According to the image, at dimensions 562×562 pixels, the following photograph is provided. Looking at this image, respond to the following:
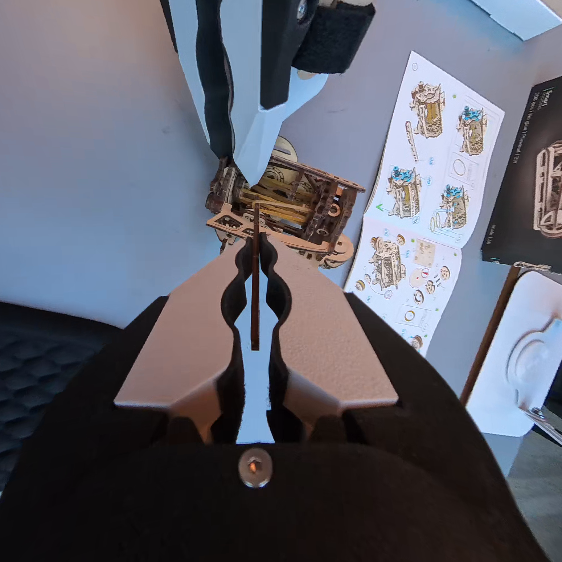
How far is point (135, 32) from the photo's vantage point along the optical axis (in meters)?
0.179

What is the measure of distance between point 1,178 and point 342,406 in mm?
235

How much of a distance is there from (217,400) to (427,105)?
33.0 cm

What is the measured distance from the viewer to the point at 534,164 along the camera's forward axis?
1.054ft

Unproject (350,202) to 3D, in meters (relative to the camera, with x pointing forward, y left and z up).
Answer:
(0.175, -0.041, 0.047)

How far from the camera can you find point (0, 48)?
15.4 cm

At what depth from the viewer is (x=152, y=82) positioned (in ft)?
0.622

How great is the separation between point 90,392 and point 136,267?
0.546 ft

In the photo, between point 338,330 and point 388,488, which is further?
point 338,330

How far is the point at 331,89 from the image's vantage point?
0.796 feet

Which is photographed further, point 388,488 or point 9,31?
point 9,31

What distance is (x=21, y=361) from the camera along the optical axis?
0.182m

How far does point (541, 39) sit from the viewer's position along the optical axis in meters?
0.322

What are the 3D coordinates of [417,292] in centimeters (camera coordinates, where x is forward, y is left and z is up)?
(32.8, -14.5, -1.1)

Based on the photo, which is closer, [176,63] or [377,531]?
[377,531]

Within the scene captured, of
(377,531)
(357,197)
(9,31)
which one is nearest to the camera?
(377,531)

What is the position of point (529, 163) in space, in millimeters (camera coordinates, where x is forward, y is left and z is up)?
(325, -263, 127)

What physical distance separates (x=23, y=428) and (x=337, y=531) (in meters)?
0.242

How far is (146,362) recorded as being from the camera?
0.072 m

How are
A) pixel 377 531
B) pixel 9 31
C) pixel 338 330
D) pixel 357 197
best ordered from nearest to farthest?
pixel 377 531
pixel 338 330
pixel 9 31
pixel 357 197

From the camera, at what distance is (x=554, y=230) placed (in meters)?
0.299

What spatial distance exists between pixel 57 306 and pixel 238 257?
0.168 metres

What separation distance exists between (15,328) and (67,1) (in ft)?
0.680
